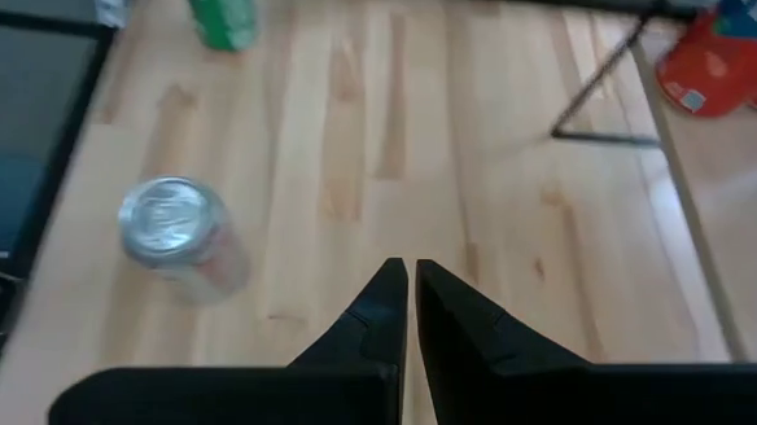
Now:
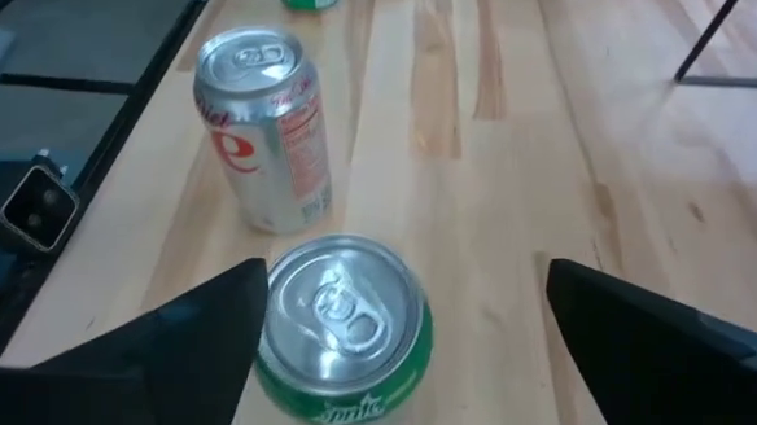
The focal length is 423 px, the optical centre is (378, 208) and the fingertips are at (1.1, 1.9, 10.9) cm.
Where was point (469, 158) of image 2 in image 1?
[368, 220]
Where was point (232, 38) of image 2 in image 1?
[147, 188]
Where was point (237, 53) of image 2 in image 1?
[154, 208]
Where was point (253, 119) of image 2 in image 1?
[173, 266]
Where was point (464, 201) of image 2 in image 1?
[361, 265]
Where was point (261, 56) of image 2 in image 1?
[174, 211]
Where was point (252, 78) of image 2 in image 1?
[169, 237]
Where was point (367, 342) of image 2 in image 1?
out of view
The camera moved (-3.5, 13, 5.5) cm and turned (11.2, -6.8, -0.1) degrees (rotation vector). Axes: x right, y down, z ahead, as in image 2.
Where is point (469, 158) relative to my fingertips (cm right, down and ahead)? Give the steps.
Same point in image 1: (368, 220)
Lens distortion: small
Corrected for the turn = (368, 220) rotated by (-11.2, 6.8, 0.1) degrees = (419, 305)
Parallax in y = 305 - 158 = 147 px
Pixels from centre = 305 - 208 = 97 px
Depth = (focal length * move down - pixels from centre * move ahead) / parallax = (423 * 13 - 97 * 5.5) / 147 = (5499 - 533.5) / 147 = 4965.5 / 147 = 33.8 cm
Right of the camera = (x - centre x) * depth / focal length = (469 - 378) * 33.8 / 423 = 7.3 cm
Down from the camera = (y - centre y) * depth / focal length = (158 - 208) * 33.8 / 423 = -4.0 cm
From the fingertips = (right, down, depth) - fingertips = (7.3, -4.0, 33.8) - (1.1, 1.9, 10.9) = (6.2, -5.9, 22.9) cm
Between the fingers? no
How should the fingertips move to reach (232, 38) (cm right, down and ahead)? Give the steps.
Same point in image 1: (147, 188)
Lens distortion: small
Corrected for the turn = (147, 188) rotated by (-11.2, 6.8, 0.1) degrees = (207, 270)
Parallax in y = 270 - 38 = 232 px
Pixels from centre = 270 - 208 = 62 px
Depth = (focal length * move down - pixels from centre * move ahead) / parallax = (423 * 13 - 62 * 5.5) / 232 = (5499 - 341) / 232 = 5158 / 232 = 22.2 cm
Right of the camera = (x - centre x) * depth / focal length = (232 - 378) * 22.2 / 423 = -7.7 cm
Down from the camera = (y - centre y) * depth / focal length = (38 - 208) * 22.2 / 423 = -8.9 cm
From the fingertips = (right, down, depth) - fingertips = (-7.7, -8.9, 22.2) - (1.1, 1.9, 10.9) = (-8.8, -10.8, 11.3) cm
Between the fingers? no
